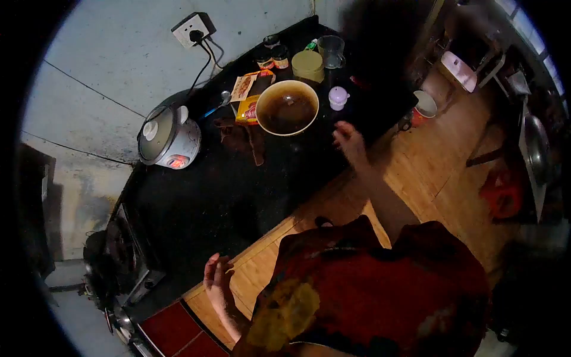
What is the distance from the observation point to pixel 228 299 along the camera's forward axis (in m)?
0.31

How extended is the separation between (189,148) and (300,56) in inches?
17.83

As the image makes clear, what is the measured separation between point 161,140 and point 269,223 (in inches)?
15.95

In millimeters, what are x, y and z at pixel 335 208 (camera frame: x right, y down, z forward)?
(252, 207, 1190)

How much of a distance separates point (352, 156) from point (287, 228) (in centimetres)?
96.7

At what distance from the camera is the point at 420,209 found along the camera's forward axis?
3.802 ft

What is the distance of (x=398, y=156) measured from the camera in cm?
130.7

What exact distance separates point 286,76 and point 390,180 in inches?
41.61

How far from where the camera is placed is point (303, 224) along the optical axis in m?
1.21

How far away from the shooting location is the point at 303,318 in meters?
0.18

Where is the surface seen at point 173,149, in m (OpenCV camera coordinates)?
(-0.360, -0.080, 0.443)

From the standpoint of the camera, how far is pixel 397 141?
1.31m

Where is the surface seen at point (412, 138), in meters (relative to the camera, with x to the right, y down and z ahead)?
(0.940, -0.311, 1.255)

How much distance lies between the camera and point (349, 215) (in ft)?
4.00

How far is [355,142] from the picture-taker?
0.43 meters

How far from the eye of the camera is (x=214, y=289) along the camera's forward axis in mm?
304

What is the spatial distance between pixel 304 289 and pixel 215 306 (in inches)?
8.96
